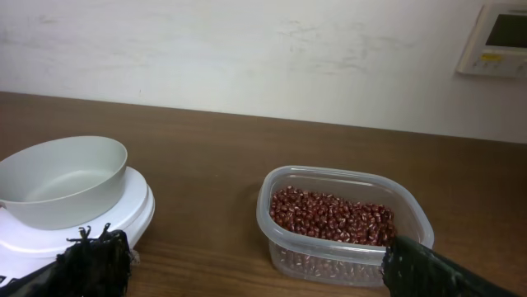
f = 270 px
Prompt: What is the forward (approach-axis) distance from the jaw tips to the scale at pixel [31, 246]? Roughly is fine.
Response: The scale at pixel [31, 246] lies ahead of the gripper tips, along the gripper axis, by 0.11 metres.

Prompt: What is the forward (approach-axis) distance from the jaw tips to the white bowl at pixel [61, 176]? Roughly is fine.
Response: The white bowl at pixel [61, 176] lies ahead of the gripper tips, along the gripper axis, by 0.20 metres.

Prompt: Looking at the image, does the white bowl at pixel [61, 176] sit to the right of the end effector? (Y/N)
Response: N

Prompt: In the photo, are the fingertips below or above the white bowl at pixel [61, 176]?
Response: The fingertips appear below the white bowl at pixel [61, 176] in the photo.

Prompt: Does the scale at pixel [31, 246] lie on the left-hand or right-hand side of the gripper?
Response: In this image, the scale at pixel [31, 246] sits on the gripper's left.

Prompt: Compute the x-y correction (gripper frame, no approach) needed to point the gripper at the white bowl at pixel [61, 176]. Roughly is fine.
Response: The alignment correction needed for the white bowl at pixel [61, 176] in the tool frame is 0.24 metres left and 0.09 metres down.

